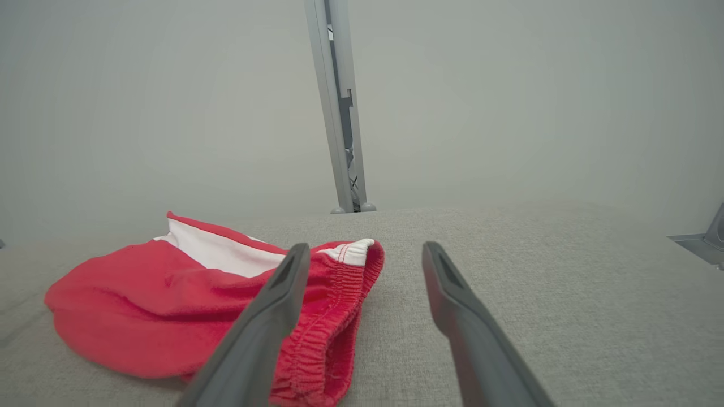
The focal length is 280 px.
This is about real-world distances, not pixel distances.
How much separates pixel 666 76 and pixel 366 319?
0.794 m

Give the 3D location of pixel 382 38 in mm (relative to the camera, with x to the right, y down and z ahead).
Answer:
(41, -361, 527)

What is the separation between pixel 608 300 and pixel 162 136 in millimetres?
793

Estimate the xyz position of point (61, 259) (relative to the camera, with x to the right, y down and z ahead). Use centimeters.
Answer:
(-39.4, 4.3, 34.9)

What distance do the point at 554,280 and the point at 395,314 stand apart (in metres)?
0.137

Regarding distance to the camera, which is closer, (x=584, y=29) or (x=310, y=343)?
(x=310, y=343)

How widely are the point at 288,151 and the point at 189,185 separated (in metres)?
0.263

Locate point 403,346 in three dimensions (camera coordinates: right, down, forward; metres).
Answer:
(0.027, 0.079, 0.182)

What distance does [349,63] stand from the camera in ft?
1.810

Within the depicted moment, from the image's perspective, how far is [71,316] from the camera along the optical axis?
19.6 centimetres

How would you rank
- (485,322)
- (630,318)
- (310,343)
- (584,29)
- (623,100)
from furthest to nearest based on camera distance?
1. (623,100)
2. (584,29)
3. (630,318)
4. (310,343)
5. (485,322)

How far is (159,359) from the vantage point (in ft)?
0.568

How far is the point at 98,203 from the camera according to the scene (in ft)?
2.259

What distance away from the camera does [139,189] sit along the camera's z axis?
66.9cm

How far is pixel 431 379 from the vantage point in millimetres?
161

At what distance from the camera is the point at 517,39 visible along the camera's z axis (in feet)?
1.692

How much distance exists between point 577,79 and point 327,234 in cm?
60.5

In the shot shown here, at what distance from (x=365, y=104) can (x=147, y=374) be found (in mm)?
564

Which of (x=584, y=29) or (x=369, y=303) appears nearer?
(x=369, y=303)

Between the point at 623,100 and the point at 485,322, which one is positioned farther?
the point at 623,100

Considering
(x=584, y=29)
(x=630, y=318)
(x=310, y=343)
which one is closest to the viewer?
(x=310, y=343)

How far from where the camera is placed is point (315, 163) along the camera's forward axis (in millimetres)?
641

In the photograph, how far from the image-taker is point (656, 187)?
64.1 centimetres
